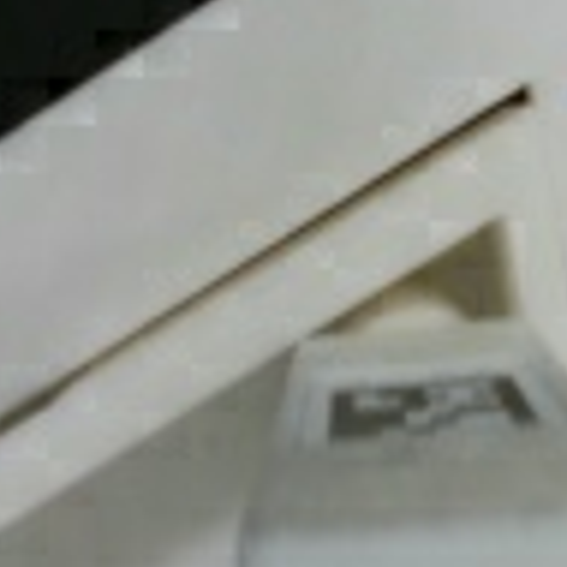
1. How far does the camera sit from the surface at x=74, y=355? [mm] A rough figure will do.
134 mm
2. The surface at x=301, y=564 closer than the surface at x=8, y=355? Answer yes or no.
Yes
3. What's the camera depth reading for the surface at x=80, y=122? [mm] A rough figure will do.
131 mm
